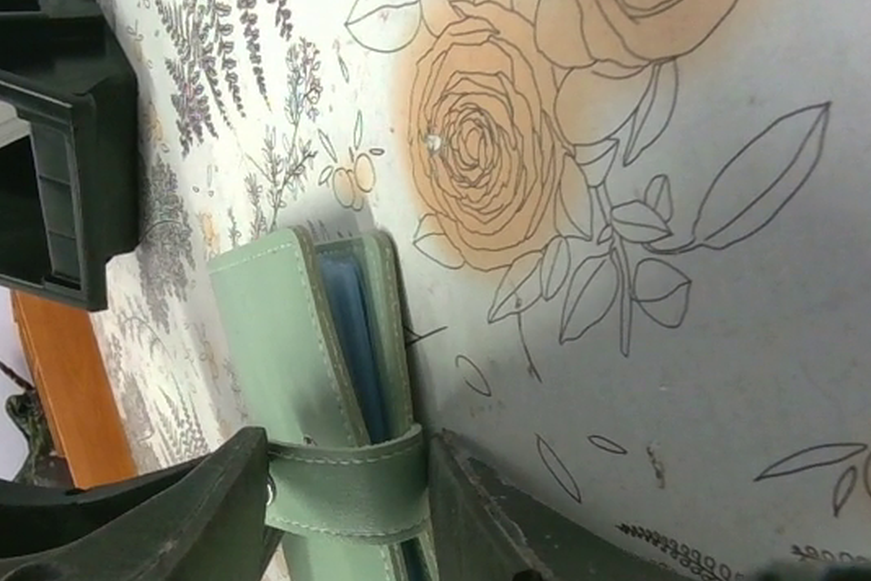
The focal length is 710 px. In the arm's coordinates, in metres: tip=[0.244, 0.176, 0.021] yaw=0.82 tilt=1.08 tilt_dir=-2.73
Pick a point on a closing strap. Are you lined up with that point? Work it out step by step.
Closing strap: pixel (348, 490)
Where the gripper would land, going straight down: (348, 447)
Offset right in the image ≈ 0.005 m
Offset up in the image ≈ -0.006 m
Image right, in the arm's axes = (cos(yaw), sin(yaw)) = (cos(0.82), sin(0.82)) = (0.682, 0.731)
Image up, in the arm's axes = (-sin(yaw), cos(yaw)) = (-0.731, 0.682)
Move = offset right * image right + offset up * image up = 0.005 * (0.682, 0.731) + (-0.006) * (-0.731, 0.682) = (0.008, 0.000) m
New position = tip + move = (0.244, 0.176) + (0.008, 0.000) = (0.252, 0.176) m
Length of the move = sqrt(0.008^2 + 0.000^2) = 0.008 m
Lined up (within 0.02 m)? 0.008 < 0.02, so yes
